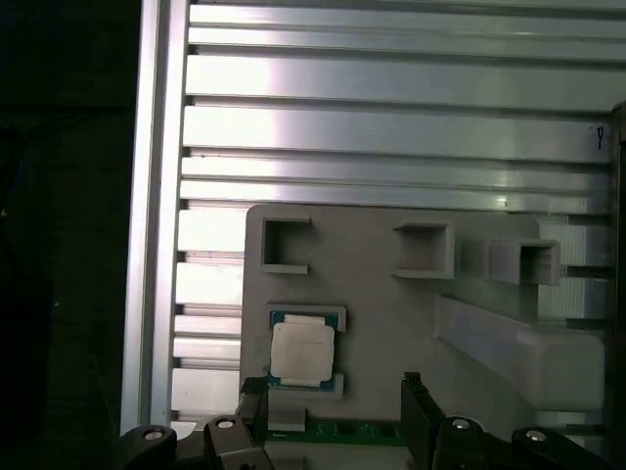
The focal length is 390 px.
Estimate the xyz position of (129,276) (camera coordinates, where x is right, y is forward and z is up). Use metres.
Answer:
(-0.137, 0.293, -0.028)

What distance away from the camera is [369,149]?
29.6 centimetres

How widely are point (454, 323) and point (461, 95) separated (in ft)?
0.567

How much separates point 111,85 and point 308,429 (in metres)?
1.200

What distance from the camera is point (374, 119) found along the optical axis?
297 millimetres

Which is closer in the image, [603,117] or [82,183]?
[603,117]

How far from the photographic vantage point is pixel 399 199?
29.5 centimetres

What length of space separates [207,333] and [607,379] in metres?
0.303

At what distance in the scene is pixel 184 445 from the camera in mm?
104

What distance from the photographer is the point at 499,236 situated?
0.288m

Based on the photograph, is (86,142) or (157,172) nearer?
(157,172)

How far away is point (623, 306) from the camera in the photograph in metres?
0.275

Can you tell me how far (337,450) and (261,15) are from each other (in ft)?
1.098

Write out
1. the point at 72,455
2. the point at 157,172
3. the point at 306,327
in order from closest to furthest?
the point at 306,327 → the point at 157,172 → the point at 72,455

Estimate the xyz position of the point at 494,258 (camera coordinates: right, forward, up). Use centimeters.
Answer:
(13.0, 27.4, -1.3)

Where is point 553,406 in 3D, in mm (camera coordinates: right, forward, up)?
(92, 145, -63)

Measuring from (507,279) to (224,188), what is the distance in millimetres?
210

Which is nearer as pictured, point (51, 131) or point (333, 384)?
point (333, 384)

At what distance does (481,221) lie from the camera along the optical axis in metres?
0.289

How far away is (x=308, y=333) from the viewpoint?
0.270 meters

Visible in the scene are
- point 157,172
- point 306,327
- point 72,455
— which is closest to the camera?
point 306,327

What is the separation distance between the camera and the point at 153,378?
292 mm
